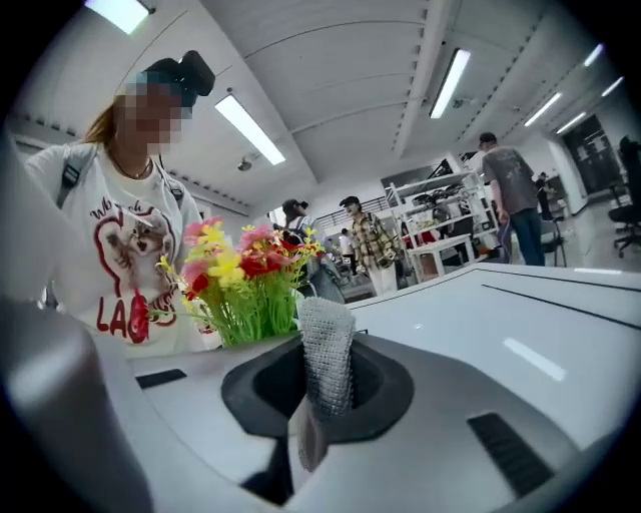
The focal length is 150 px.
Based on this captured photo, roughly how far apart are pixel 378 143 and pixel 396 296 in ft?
11.398

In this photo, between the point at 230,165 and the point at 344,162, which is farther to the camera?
the point at 344,162

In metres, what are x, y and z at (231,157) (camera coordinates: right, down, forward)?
(-1.473, -1.594, 1.989)

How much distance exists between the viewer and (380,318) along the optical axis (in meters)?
0.292

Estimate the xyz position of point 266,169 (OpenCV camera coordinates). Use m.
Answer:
(-1.078, -1.669, 2.609)

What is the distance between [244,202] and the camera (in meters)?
3.502

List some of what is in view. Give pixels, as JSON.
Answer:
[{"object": "cloth", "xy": [326, 345]}, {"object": "grey strap", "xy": [71, 171]}, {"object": "black headset", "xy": [182, 71]}]

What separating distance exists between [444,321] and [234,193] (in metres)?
3.829

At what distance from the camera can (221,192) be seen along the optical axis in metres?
2.745

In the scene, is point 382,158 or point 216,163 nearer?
point 216,163

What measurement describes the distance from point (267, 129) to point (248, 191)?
1.782m

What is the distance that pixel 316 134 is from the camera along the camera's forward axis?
2.109 meters

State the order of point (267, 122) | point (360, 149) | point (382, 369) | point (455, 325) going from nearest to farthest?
point (382, 369) < point (455, 325) < point (267, 122) < point (360, 149)

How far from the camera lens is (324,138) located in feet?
7.375

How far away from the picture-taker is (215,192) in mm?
2666

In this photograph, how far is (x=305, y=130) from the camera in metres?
1.970

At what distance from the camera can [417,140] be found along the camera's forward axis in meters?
2.577

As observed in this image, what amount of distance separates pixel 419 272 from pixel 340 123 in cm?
280.3
